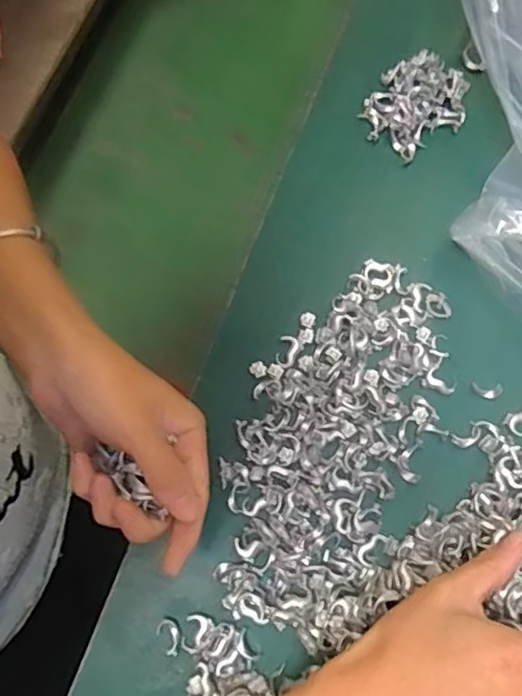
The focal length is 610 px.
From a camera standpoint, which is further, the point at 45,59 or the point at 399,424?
the point at 45,59

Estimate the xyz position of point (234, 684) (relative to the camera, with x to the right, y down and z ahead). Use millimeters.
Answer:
(-14, 182, 332)

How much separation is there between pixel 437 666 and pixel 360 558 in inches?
3.38

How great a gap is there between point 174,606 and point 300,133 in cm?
30.6

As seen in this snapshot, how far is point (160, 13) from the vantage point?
125.3cm

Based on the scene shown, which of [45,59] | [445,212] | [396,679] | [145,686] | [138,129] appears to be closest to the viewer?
[396,679]

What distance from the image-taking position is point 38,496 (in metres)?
0.364

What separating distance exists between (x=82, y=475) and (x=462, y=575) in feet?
0.647

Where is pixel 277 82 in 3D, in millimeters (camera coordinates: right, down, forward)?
(34, -542, 1231)

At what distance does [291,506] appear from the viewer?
34.9 centimetres

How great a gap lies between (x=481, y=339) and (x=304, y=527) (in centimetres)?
16.1

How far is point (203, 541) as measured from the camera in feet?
1.159

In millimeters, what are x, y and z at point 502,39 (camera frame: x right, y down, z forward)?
(147, -188, 356)

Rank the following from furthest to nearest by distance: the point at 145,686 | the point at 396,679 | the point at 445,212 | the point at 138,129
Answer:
the point at 138,129
the point at 445,212
the point at 145,686
the point at 396,679

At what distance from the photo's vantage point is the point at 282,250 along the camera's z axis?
39.0 cm

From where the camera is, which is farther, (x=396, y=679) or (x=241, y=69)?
(x=241, y=69)

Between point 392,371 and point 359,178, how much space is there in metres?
0.134

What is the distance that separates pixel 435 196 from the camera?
0.398 metres

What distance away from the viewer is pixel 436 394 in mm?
371

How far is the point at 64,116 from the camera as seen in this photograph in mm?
1224

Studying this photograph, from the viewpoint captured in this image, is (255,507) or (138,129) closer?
(255,507)

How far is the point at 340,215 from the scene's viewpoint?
1.302 feet

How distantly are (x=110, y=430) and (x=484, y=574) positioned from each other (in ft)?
0.651
